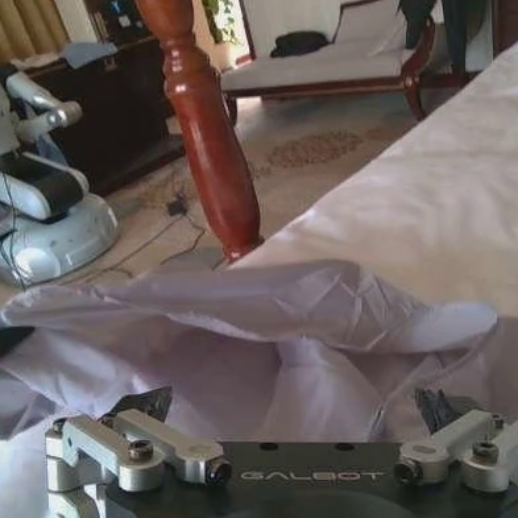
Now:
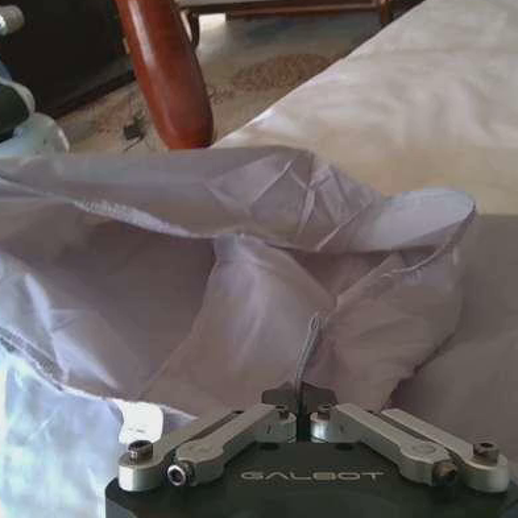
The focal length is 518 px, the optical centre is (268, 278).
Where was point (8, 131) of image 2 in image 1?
[64, 211]
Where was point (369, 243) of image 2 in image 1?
[410, 345]
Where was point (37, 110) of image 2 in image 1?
[90, 191]
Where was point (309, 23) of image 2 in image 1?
[340, 102]
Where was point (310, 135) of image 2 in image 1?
[350, 236]
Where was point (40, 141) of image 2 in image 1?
[91, 220]
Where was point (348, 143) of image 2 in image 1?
[385, 244]
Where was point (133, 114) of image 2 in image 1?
[176, 191]
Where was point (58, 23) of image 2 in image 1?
[110, 111]
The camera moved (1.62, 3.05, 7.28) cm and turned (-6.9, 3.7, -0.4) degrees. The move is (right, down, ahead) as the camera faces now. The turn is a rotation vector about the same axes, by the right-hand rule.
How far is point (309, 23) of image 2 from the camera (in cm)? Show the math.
Match in image 1: (340, 102)
Lens distortion: small
With the camera's turn undone = (340, 102) rotated by (6.9, -3.7, 0.4) degrees = (310, 31)
Parallax in y = 31 - 23 = 8 px, too small to triangulate
Estimated depth: about 366.2 cm
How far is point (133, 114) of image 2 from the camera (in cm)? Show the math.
Match in image 1: (176, 191)
Lens distortion: small
With the camera's turn undone = (176, 191) rotated by (6.9, -3.7, 0.4) degrees = (139, 123)
Parallax in y = 123 - 114 = 9 px, too small to triangulate
Estimated depth: about 283.9 cm
